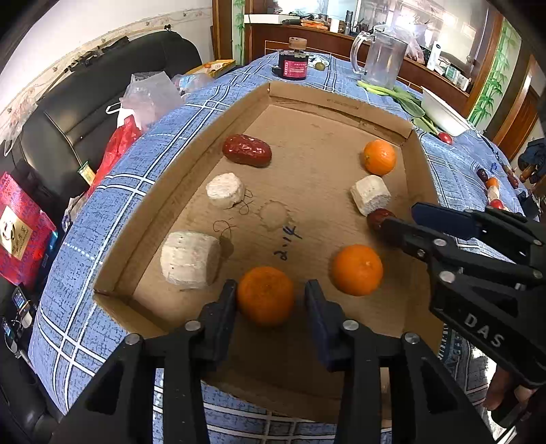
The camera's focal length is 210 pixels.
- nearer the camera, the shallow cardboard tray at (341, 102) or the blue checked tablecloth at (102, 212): The blue checked tablecloth.
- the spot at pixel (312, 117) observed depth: 24.4 centimetres.
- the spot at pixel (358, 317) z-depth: 12.3 centimetres.
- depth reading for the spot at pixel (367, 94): 32.8 centimetres.
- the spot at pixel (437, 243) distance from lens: 8.2 centimetres.
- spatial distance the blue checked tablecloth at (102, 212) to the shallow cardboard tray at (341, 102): 29.2 centimetres.
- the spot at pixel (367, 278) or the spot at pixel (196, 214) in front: The spot at pixel (367, 278).
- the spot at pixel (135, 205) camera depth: 15.5 centimetres.
